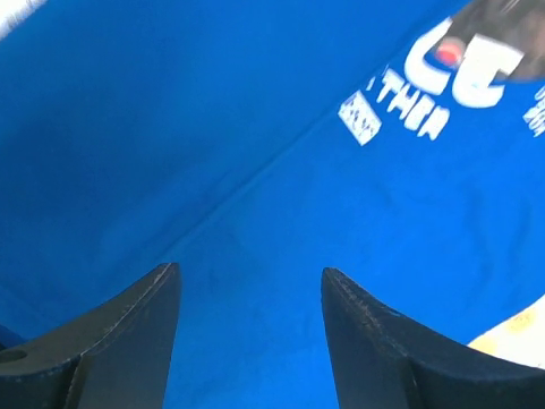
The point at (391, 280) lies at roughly 28.7 centimeters from the camera.
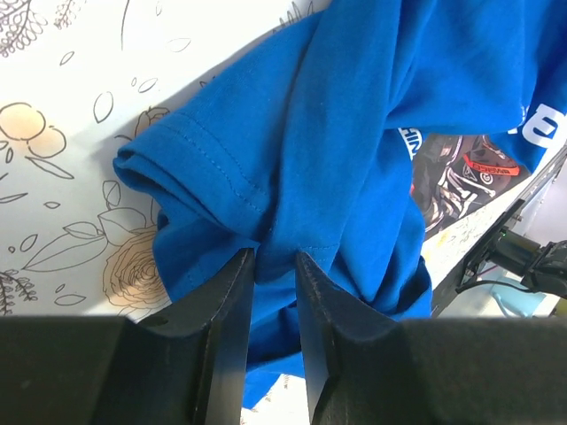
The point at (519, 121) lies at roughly 22.6 centimeters from the camera.
